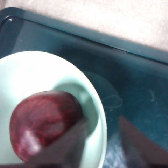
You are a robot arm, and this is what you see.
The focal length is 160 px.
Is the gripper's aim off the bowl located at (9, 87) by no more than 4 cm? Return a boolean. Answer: False
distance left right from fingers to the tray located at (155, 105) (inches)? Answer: 2.0 in right.
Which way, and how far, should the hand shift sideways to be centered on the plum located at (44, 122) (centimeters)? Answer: 4.1 cm left.
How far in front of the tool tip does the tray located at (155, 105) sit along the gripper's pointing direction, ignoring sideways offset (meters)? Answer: Around 0.029 m.
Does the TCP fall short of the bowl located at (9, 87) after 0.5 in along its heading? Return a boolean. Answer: True
